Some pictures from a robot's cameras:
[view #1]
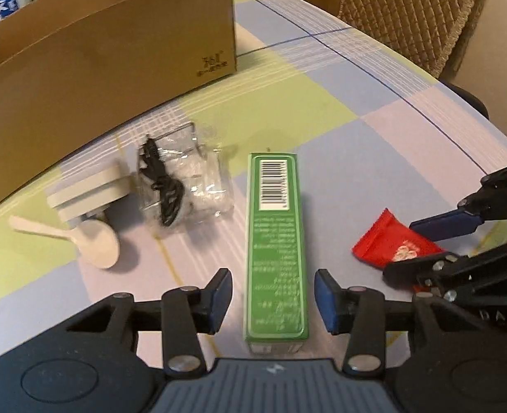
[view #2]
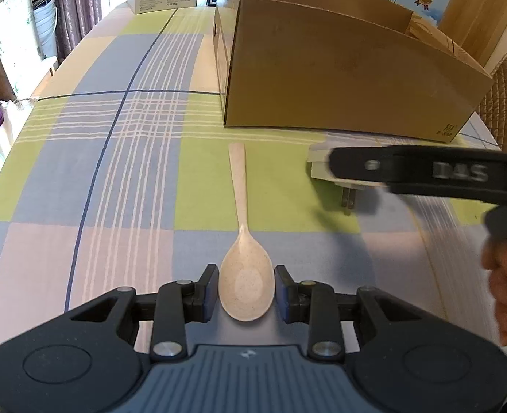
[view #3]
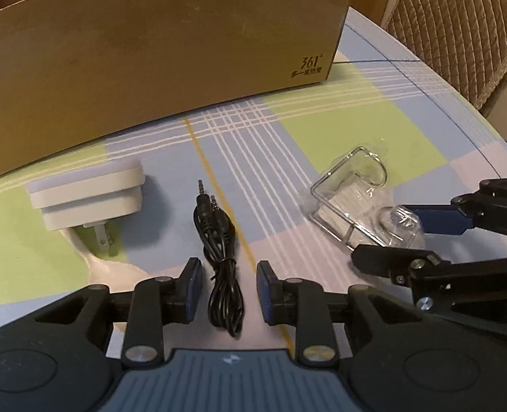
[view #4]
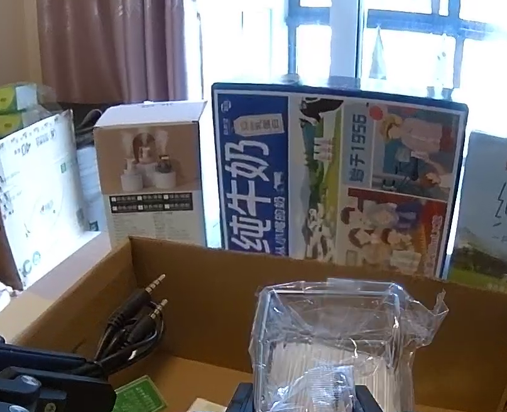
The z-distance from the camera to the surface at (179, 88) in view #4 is 61.7 inches.
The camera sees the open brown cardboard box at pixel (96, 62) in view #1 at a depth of 8.9 inches.
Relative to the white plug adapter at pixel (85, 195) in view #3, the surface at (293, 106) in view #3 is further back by 5.4 inches.
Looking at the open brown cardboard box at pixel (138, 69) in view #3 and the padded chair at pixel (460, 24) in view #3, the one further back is the padded chair.
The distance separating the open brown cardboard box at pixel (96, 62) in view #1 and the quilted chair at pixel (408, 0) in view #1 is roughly 31.9 inches.
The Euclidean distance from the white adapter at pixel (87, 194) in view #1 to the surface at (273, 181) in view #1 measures 5.1 inches.
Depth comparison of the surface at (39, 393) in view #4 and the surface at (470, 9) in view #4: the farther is the surface at (470, 9) in view #4.
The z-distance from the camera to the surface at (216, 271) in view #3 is 6.4 inches.
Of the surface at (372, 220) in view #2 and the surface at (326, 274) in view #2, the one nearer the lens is the surface at (326, 274) in view #2.
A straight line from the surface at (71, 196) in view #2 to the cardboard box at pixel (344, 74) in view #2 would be 10.1 inches long.
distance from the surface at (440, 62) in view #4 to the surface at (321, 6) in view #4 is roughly 33.4 inches
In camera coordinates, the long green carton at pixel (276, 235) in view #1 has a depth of 6.1 inches.
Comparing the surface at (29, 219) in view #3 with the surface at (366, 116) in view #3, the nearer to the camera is the surface at (29, 219) in view #3.
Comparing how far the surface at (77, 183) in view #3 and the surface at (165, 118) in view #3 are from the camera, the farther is the surface at (165, 118) in view #3.
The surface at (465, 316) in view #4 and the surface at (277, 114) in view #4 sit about 11.6 inches from each other.
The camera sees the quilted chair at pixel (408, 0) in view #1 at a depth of 24.4 inches.
